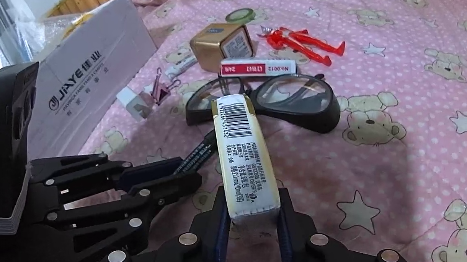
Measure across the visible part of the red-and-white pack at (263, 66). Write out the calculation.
True size ~ 6.9 cm
Endpoints: (220, 68), (295, 66)
Size in the image = sqrt((295 - 220)**2 + (68 - 66)**2) = 75 px
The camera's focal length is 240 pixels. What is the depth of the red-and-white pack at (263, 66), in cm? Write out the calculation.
Depth = focal length * true size / size in the image = 240 * 6.9 / 75 = 22.1 cm
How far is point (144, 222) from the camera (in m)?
0.115
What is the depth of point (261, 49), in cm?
27.9
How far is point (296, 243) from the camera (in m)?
0.079
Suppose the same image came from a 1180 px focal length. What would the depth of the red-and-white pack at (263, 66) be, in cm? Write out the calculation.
Depth = focal length * true size / size in the image = 1180 * 6.9 / 75 = 108.6 cm
